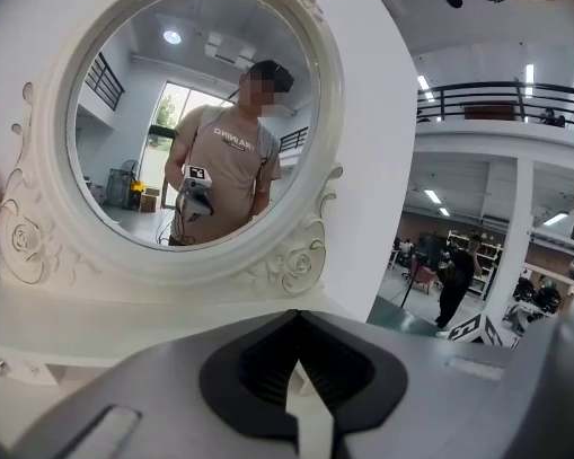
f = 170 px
Say the depth of the spot at pixel x=179, y=302. (in mm) Digits only. 262
Please report the distance between the lens and the spot at pixel x=238, y=335. (in mm) Digits only. 71
i need the depth for the spot at pixel x=429, y=139
(in mm) Digits only. 1992
What's the z-distance of the spot at pixel x=176, y=272 from the camera in mm? Digits only. 238
What's the range from the camera to the spot at pixel x=170, y=332 in mm? Digits only. 207
I'd like the distance from the camera to the spot at pixel x=353, y=296. (in mm) Digits only. 638
How far off is the spot at pixel x=238, y=335 from the spot at pixel x=170, y=332 in mm? Digits only. 230
does the spot at pixel x=317, y=193 sit further than 200 millimetres away from the lens
Reply YES or NO. YES.
